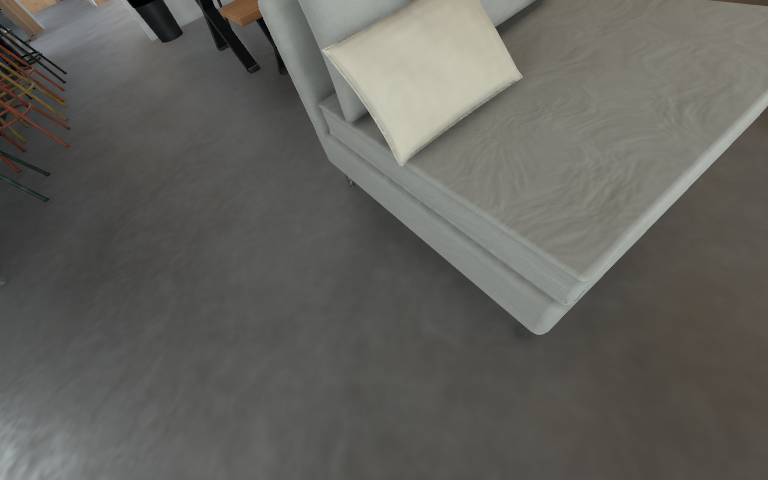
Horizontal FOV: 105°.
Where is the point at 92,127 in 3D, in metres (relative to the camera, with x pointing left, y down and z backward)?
(2.275, -0.878, -2.326)

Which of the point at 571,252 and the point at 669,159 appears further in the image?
the point at 669,159

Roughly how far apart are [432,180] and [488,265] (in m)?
0.221

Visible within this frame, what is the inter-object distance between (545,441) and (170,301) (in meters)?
1.317

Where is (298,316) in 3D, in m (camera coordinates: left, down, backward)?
(0.289, 0.258, -1.007)

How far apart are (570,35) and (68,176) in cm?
282.1

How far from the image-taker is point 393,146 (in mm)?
691

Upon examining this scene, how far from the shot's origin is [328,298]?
102.1cm

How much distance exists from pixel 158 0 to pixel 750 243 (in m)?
4.607

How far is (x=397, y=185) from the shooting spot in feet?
2.690

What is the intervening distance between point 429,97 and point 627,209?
1.433 ft

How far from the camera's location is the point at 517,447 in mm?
692

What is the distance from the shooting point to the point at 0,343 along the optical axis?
1.235 metres

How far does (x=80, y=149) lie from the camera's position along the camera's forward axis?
7.033 ft

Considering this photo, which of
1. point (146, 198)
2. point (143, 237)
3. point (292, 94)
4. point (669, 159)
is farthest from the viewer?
point (292, 94)

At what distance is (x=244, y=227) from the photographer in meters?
1.311

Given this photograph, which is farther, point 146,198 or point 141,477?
point 146,198

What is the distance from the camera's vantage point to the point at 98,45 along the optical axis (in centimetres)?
380.8

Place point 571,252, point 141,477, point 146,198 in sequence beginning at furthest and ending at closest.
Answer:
1. point 146,198
2. point 141,477
3. point 571,252

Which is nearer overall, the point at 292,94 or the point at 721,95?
the point at 721,95

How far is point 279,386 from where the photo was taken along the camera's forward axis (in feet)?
2.916

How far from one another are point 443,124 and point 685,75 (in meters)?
0.538

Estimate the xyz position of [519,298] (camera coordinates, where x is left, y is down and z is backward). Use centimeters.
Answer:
(-28.3, 12.2, -62.2)
